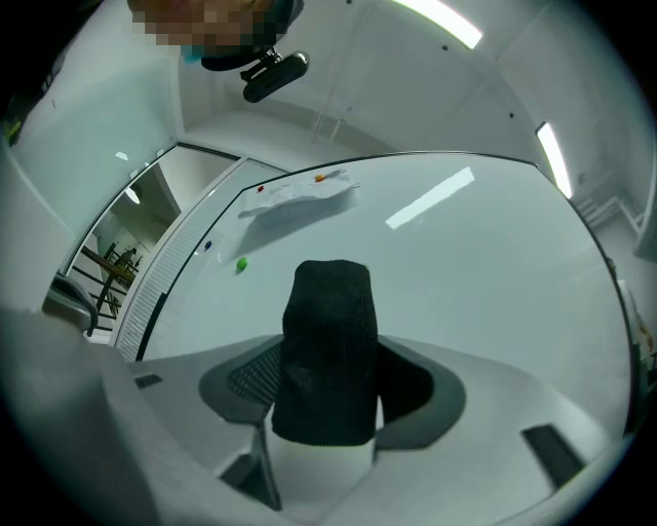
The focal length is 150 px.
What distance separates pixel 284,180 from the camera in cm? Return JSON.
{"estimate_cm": 52.8}
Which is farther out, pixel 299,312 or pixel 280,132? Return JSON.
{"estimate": "pixel 280,132"}
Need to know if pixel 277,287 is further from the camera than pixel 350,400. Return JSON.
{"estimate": true}
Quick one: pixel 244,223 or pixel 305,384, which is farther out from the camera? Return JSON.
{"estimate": "pixel 244,223"}
